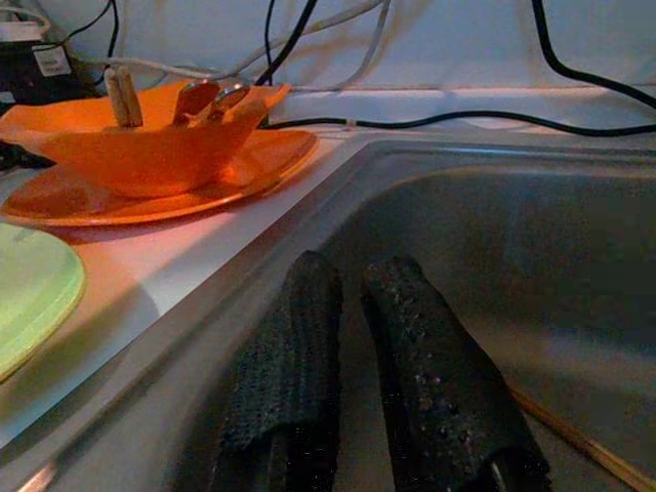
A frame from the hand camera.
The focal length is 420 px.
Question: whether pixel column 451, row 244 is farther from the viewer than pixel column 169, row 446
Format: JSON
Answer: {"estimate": true}

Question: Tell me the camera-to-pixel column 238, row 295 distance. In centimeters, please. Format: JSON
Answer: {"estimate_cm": 17.8}

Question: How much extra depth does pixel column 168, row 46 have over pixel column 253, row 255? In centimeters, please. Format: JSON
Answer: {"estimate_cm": 28.0}

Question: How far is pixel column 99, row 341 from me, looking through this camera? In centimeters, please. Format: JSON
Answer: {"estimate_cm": 15.7}

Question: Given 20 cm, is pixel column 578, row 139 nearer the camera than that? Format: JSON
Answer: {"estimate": false}

